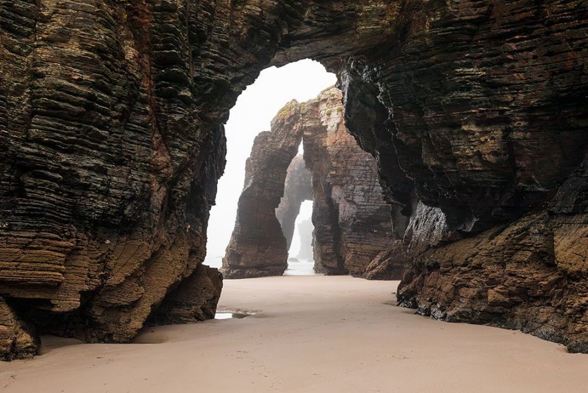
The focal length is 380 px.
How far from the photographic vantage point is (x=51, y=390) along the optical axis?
503cm

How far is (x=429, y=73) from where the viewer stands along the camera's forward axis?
10656 mm

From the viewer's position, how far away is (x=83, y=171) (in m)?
7.41

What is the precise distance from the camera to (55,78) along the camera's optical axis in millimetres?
7055

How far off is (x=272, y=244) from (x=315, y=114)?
12.8 metres

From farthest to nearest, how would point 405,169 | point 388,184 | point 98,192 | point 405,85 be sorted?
point 388,184 → point 405,169 → point 405,85 → point 98,192

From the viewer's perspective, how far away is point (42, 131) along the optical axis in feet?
22.8

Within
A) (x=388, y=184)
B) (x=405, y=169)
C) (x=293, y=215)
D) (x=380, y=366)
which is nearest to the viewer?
(x=380, y=366)

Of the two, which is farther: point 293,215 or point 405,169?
point 293,215

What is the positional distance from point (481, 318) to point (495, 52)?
6717mm

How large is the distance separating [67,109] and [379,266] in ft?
74.3

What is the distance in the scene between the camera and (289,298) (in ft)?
53.4

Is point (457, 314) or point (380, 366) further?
point (457, 314)

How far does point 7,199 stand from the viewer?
22.0ft

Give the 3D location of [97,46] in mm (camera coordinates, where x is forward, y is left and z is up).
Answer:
(7445, 3831, 2933)

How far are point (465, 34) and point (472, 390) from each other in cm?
853

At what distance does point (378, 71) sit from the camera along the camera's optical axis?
1209cm

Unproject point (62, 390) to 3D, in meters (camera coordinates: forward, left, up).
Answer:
(5.03, 3.05, -2.57)

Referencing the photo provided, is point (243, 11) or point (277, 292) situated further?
point (277, 292)

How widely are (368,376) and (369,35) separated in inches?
362

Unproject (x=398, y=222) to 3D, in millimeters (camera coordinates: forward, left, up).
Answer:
(20141, -5508, -1373)

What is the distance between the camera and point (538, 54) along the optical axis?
9117 mm

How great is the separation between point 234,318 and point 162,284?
300 cm
